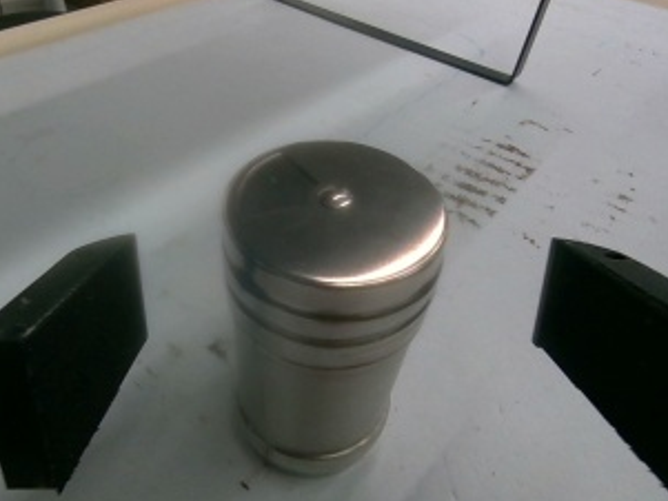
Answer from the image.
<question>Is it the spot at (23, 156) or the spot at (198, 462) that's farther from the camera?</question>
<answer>the spot at (23, 156)</answer>
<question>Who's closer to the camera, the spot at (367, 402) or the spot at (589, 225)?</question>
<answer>the spot at (367, 402)</answer>
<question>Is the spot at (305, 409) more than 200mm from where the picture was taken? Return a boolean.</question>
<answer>false</answer>
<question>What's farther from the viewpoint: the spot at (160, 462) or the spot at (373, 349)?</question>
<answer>the spot at (160, 462)</answer>
